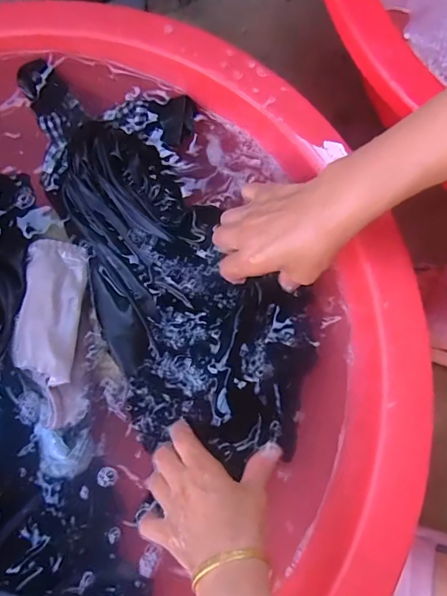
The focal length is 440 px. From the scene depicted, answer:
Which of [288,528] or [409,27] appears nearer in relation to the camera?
[288,528]

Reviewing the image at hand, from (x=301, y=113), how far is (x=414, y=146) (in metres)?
0.146

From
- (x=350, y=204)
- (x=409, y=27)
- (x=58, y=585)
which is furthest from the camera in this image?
(x=409, y=27)

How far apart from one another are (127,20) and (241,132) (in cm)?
15.2

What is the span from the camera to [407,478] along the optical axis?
327 mm

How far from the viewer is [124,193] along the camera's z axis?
41.6 cm

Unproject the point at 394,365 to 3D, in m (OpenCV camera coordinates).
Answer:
(0.130, 0.051, 0.335)

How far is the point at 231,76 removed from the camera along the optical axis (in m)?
0.405

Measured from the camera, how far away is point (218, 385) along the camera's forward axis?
395 mm

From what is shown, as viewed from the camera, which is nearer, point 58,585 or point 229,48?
point 58,585

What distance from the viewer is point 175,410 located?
395mm

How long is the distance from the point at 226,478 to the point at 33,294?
0.762ft

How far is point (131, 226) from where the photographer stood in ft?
1.365

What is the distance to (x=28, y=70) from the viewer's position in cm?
44.5

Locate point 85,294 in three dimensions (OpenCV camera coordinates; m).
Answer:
(-0.129, -0.003, 0.410)

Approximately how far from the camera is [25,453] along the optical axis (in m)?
0.392

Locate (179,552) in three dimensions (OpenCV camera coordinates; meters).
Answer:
(-0.034, 0.193, 0.334)

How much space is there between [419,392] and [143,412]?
23.0cm

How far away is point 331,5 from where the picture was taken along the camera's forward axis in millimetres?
401

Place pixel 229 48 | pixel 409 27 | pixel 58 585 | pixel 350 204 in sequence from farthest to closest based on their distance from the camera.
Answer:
pixel 409 27, pixel 229 48, pixel 58 585, pixel 350 204

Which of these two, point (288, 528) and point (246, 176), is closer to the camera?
point (288, 528)

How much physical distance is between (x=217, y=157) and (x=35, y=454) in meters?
0.323

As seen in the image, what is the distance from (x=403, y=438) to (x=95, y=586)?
280 mm
